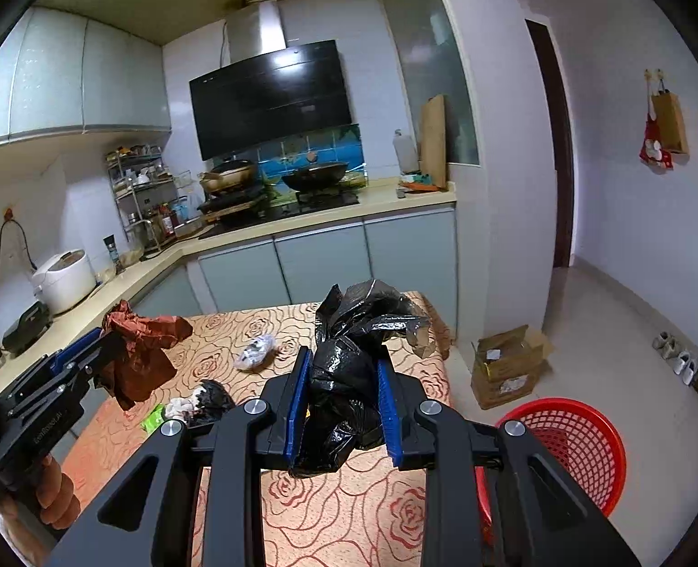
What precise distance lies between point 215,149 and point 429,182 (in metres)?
1.13

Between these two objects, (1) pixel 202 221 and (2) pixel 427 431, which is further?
(1) pixel 202 221

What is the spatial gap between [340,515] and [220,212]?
3.899 feet

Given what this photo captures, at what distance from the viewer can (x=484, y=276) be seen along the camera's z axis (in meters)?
0.94

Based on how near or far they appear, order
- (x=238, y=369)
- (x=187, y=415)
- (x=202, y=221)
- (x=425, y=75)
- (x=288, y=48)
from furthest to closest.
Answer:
1. (x=202, y=221)
2. (x=288, y=48)
3. (x=425, y=75)
4. (x=238, y=369)
5. (x=187, y=415)

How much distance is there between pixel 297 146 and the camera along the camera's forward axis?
143.0 cm

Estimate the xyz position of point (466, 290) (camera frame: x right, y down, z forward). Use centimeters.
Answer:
(50.6, 3.1, 113.1)

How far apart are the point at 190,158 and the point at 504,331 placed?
1.90 m

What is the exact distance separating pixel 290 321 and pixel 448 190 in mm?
862

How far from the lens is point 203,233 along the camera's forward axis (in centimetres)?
126.4

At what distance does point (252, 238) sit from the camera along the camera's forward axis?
3.562 ft

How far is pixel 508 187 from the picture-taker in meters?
0.77

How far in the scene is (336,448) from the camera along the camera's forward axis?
3.76 inches

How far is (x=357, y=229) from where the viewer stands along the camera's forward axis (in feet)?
3.57

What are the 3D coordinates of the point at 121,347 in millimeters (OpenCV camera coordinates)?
(-160, 45, 144)

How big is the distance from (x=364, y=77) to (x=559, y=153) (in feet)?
4.94

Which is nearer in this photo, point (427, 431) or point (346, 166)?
point (427, 431)

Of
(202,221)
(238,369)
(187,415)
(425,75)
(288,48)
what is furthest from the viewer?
(202,221)

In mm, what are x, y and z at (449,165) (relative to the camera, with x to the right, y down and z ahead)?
(407, -481, 1015)

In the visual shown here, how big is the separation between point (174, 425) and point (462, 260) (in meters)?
1.19

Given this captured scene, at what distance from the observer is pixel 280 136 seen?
4.315 feet

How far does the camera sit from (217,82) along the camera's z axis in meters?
1.11

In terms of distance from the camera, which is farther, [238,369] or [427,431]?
[238,369]
